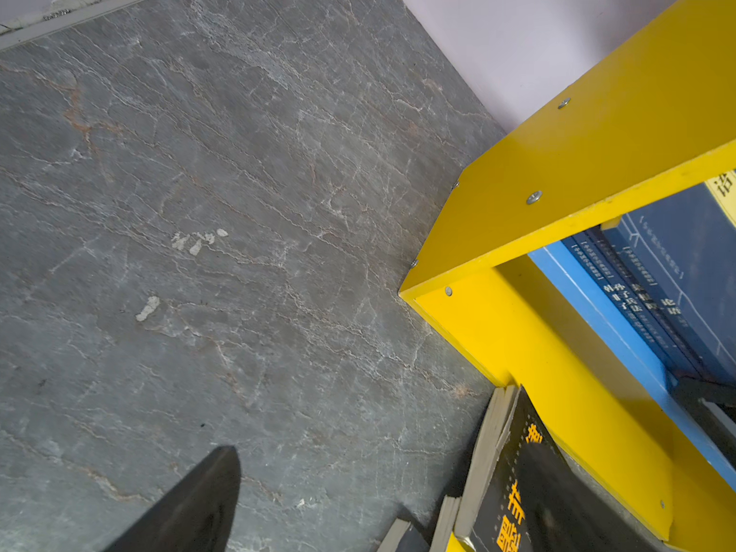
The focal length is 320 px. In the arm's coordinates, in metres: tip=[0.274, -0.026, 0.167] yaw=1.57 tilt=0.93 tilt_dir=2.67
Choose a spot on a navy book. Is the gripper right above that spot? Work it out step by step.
Navy book: pixel (720, 247)
Going straight down, the gripper lands at: (248, 429)
Offset right in the image ≈ 0.252 m
Offset up in the image ≈ 0.109 m
Image right, in the arm's axes = (cos(yaw), sin(yaw)) = (cos(1.57), sin(1.57)) = (0.001, 1.000)
Image up, in the arm's axes = (-sin(yaw), cos(yaw)) = (-1.000, 0.001)
Move = offset right * image right + offset up * image up = 0.252 * (0.001, 1.000) + 0.109 * (-1.000, 0.001) = (-0.109, 0.252) m
New position = tip + move = (0.274, -0.026) + (-0.109, 0.252) = (0.165, 0.226) m
Distance to move = sqrt((-0.109)^2 + 0.252^2) = 0.275 m
Lined up (within 0.02 m)? 0.275 >= 0.02, so no
